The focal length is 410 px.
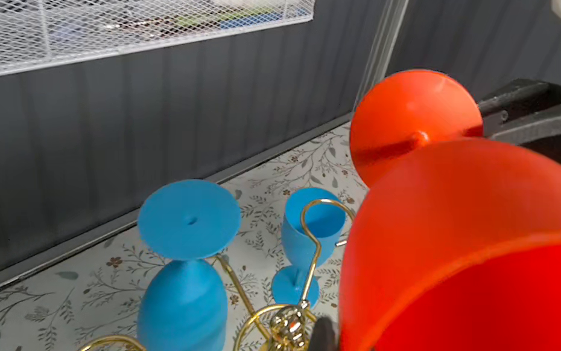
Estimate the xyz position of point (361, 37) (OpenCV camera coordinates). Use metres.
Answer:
(0.187, -0.297, 0.883)

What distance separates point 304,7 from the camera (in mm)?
538

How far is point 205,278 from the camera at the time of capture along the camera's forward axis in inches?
15.19

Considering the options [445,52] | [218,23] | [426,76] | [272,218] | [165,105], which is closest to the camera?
[426,76]

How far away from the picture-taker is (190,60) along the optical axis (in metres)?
0.630

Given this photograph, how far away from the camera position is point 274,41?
2.360 feet

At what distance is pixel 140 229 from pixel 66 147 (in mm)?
334

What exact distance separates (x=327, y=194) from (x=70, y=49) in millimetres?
351

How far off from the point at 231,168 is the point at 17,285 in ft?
1.164

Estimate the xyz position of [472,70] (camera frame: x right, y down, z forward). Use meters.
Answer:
(0.407, -0.205, 0.792)

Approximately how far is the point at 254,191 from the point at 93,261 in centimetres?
27.2

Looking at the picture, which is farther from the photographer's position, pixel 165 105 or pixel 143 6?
pixel 165 105

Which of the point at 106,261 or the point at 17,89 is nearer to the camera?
the point at 17,89

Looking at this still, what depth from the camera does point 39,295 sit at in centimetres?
61.6

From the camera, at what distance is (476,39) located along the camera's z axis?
76.0 centimetres

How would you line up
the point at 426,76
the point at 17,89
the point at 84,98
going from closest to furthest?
the point at 426,76, the point at 17,89, the point at 84,98

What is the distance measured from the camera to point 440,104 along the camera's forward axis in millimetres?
204

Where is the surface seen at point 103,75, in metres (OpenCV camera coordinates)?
(-0.228, -0.126, 0.558)

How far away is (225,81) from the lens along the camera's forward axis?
70.2cm

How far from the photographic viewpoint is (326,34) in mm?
796

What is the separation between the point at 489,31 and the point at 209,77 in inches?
21.56

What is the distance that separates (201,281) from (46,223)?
382 mm

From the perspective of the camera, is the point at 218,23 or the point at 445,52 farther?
the point at 445,52
